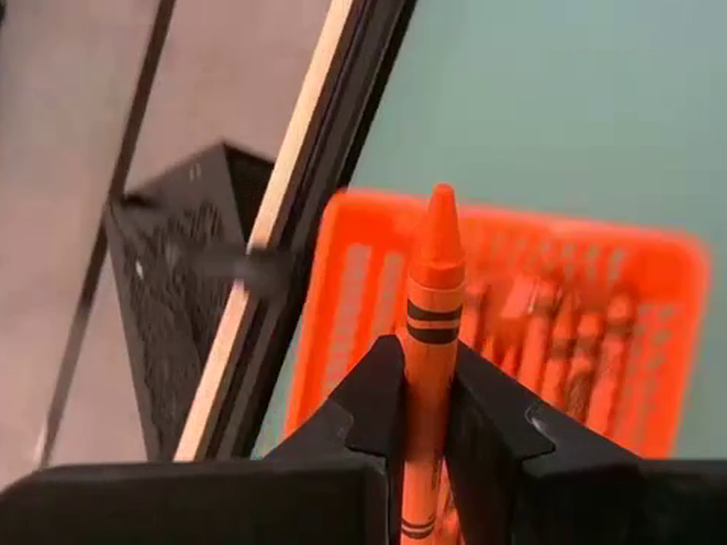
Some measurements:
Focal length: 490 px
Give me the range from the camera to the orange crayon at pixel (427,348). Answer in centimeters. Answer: 8.2 cm
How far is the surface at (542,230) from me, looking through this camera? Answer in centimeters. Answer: 13.4 cm
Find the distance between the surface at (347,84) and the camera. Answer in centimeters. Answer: 20.1 cm
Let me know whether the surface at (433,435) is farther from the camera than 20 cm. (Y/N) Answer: N
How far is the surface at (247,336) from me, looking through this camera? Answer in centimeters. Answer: 22.9 cm
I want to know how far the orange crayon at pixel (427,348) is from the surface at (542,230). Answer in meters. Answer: 0.070 m
